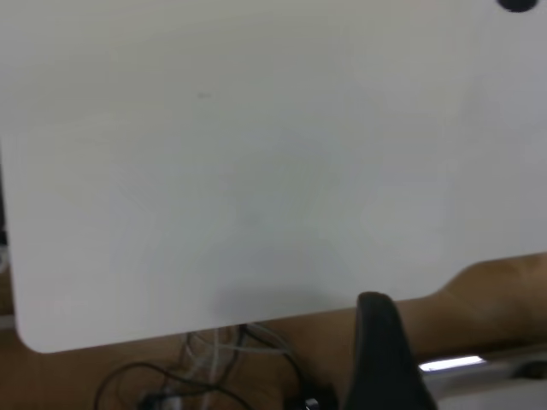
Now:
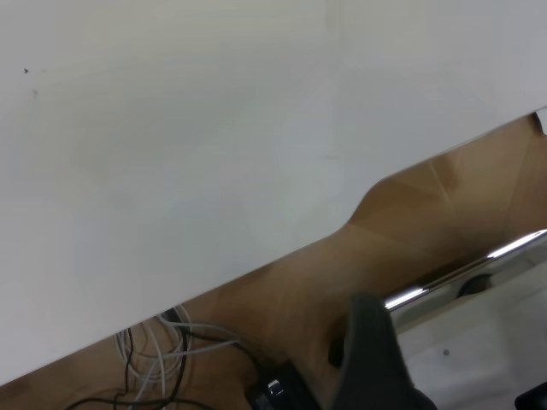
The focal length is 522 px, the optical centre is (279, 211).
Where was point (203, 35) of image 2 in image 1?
[353, 96]
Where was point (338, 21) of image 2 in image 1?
[475, 111]
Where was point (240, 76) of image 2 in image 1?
[375, 139]
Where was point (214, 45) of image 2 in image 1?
[360, 107]
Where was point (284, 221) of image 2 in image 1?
[380, 274]
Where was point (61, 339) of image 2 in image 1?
[171, 321]
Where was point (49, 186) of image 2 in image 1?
[194, 192]
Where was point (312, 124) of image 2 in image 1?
[428, 196]
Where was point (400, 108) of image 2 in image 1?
[513, 202]
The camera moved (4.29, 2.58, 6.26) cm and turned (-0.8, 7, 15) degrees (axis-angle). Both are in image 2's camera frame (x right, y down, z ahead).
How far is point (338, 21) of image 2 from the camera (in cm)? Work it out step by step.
In image 1: (475, 111)
Lens distortion: small
With the camera's turn undone = (475, 111) rotated by (0.8, -7, -15) degrees = (374, 69)
Disparity in y = 69 - 21 = 48 px
Pixels from centre = 69 - 211 = -142 px
Depth = (focal length * move down - pixels from centre * move ahead) / disparity = (522 * 2.58 - (-142) * 6.26) / 48 = (1346.76 - (-888.92)) / 48 = 2235.68 / 48 = 46.6 cm
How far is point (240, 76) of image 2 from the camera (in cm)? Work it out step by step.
In image 1: (375, 139)
Lens distortion: small
With the camera's turn undone = (375, 139) rotated by (0.8, -7, -15) degrees = (289, 119)
Disparity in x = 289 - 240 = 49 px
Pixels from centre = 289 - 279 = 10 px
Depth = (focal length * move right - pixels from centre * move ahead) / disparity = (522 * 4.29 - 10 * 6.26) / 49 = (2239.38 - 62.6) / 49 = 2176.78 / 49 = 44.4 cm
